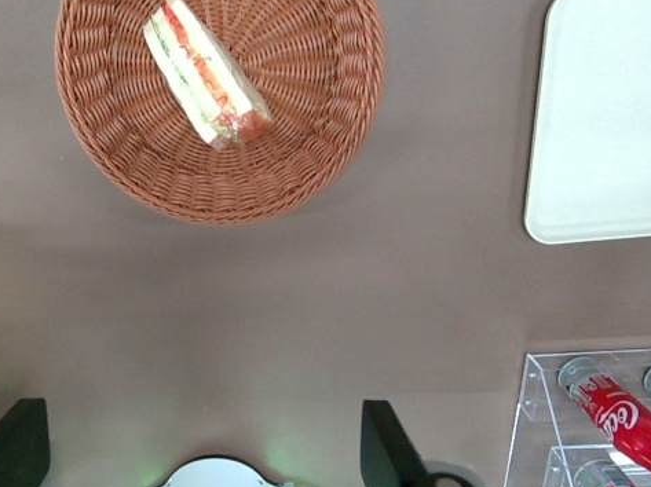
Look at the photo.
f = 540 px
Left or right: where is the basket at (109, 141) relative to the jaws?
left
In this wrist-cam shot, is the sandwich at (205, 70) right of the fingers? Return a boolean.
false
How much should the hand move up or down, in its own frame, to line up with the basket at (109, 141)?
8.5 centimetres up
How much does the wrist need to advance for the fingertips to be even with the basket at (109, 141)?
37.3 centimetres
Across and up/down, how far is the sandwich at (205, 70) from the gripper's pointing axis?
2.1 centimetres left / 14.1 centimetres up
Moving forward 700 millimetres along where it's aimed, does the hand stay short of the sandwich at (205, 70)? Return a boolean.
false
